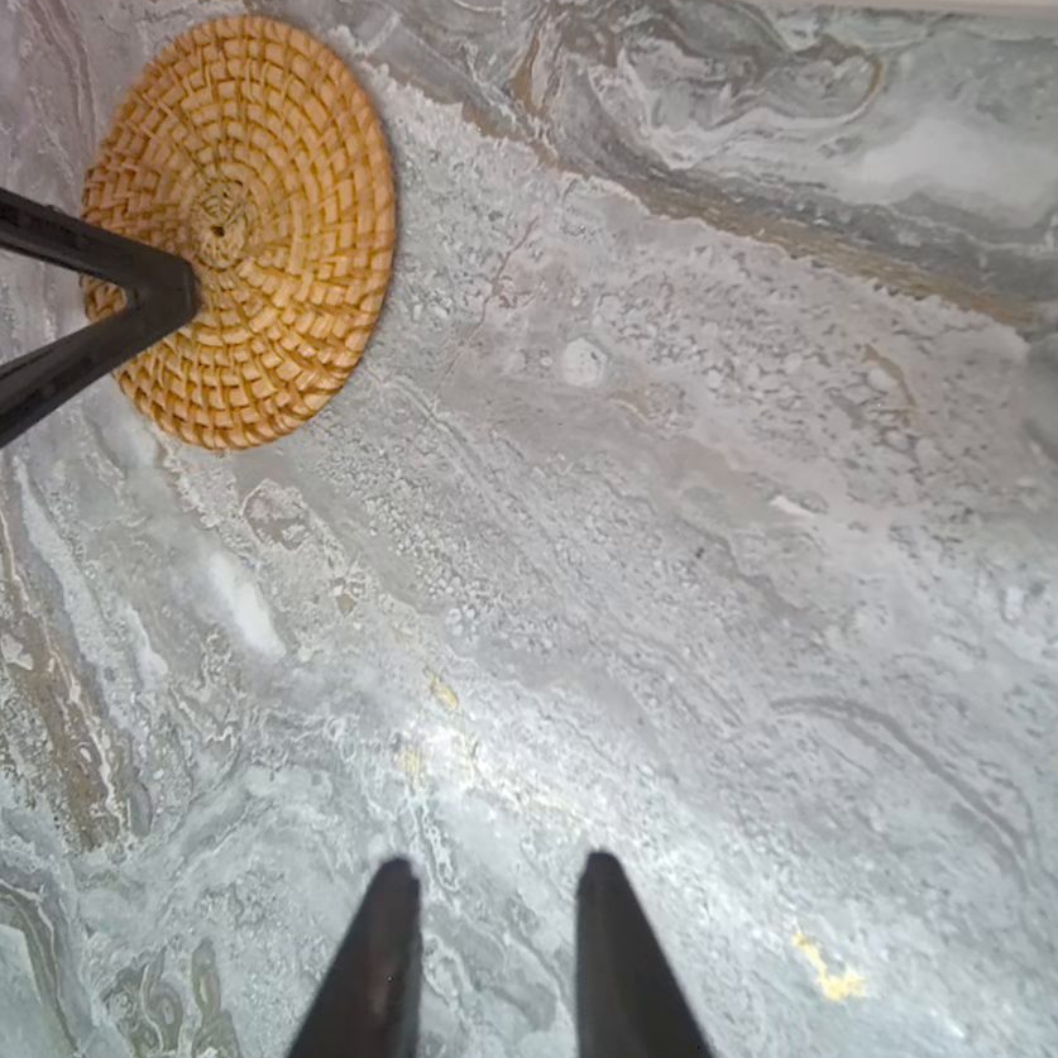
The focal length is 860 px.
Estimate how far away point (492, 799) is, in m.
0.202
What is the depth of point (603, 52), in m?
0.190
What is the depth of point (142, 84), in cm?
24.2
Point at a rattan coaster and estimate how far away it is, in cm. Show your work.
Position in the image: (245, 166)
Opposite edges: (206, 24), (284, 432)
Apparent span = sqrt((284 - 206)^2 + (432 - 24)^2) = 415 px
True span: about 10.6 cm
Depth = focal length * true span / apparent span = 860 * 10.6 / 415 = 22.0 cm
